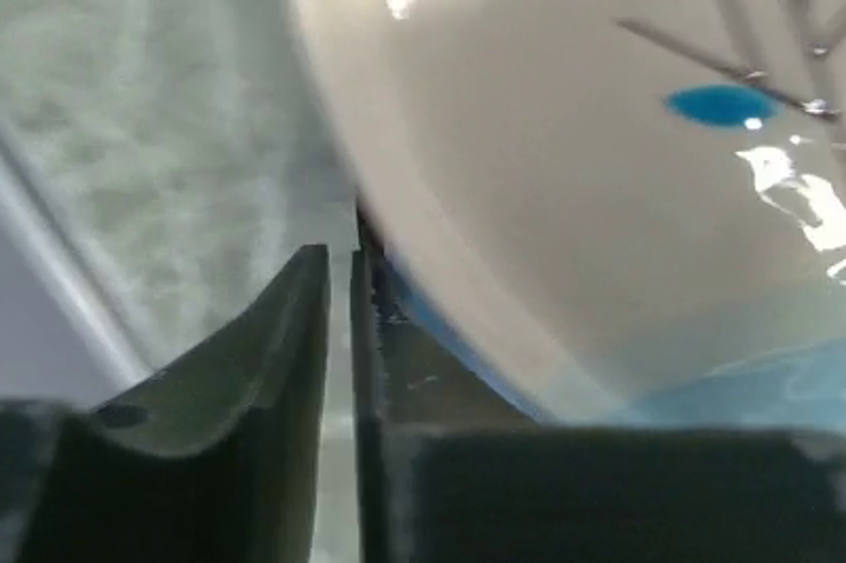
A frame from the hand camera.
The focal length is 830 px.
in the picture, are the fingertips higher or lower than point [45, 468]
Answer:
Higher.
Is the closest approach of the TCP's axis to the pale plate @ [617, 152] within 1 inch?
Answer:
No.
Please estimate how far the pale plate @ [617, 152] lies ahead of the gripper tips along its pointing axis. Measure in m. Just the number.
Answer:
0.029
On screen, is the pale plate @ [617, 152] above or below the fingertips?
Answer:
Above.
